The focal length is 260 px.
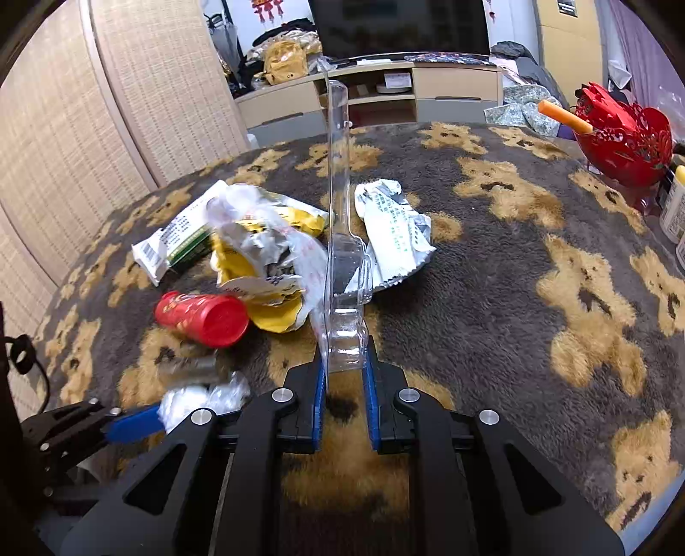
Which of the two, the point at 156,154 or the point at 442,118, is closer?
the point at 156,154

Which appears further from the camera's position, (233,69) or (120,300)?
(233,69)

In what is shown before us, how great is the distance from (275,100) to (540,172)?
141.2 cm

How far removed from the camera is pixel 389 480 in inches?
3.68

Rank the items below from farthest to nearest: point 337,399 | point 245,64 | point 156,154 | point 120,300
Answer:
point 245,64 → point 156,154 → point 120,300 → point 337,399

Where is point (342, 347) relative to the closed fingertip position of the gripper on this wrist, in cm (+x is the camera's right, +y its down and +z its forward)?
(-0.1, -0.9, -2.2)

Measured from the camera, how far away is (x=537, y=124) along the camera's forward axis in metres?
0.840

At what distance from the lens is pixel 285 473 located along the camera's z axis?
10.4cm

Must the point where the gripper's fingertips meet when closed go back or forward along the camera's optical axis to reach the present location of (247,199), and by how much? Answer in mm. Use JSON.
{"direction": "forward", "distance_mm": 38}

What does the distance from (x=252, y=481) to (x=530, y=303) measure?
167mm

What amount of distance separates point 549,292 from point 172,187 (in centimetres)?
62.0

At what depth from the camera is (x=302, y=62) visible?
3.480ft

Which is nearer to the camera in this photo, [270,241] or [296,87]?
[270,241]

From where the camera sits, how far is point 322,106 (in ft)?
3.938

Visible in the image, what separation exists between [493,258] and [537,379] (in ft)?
0.296

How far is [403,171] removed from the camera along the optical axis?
263 mm

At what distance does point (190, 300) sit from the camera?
0.468 feet

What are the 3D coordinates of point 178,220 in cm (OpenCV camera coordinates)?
(-15.7, -5.8, 21.3)

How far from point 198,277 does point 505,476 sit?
0.828 ft

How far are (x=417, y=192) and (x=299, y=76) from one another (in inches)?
53.62

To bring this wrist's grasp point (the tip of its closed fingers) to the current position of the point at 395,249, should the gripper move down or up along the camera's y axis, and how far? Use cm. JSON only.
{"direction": "up", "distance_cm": 5.4}

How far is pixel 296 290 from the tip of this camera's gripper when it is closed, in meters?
0.051

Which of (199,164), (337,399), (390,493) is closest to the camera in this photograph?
(390,493)

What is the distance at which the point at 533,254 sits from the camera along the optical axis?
0.512 feet

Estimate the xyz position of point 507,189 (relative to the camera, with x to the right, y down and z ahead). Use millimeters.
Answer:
(164, -92, 213)

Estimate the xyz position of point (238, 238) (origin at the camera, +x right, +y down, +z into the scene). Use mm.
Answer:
(-57, -23, 136)

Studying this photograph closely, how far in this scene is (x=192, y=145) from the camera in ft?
2.339
